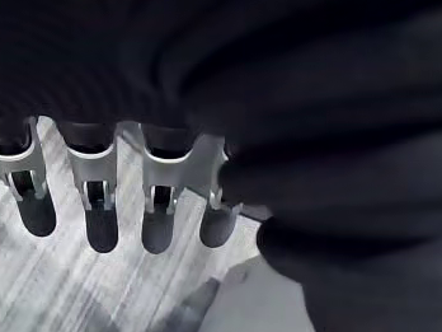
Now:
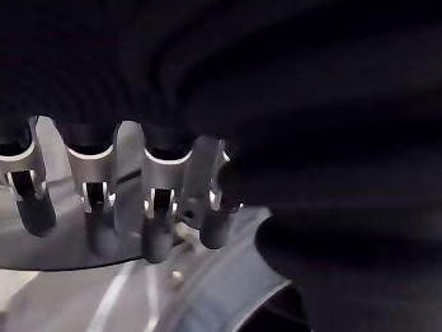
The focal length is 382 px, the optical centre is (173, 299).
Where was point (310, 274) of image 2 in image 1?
on the gripper
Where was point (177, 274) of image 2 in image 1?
hidden
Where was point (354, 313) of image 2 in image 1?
on the gripper
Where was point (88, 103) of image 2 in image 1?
on the gripper
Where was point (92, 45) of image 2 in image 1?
on the gripper
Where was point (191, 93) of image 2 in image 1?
on the gripper
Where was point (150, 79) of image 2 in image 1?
on the gripper
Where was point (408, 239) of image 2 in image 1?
on the gripper
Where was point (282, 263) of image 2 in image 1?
on the gripper
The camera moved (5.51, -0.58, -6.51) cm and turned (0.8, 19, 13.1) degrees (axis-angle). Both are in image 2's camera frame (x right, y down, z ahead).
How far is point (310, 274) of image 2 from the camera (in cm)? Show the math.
Same point in image 1: it moves with the camera, so can't triangulate
Depth by eye ≈ 6.8 cm
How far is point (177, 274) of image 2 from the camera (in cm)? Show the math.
Same point in image 1: hidden, so can't triangulate
Depth by eye ≈ 36.6 cm
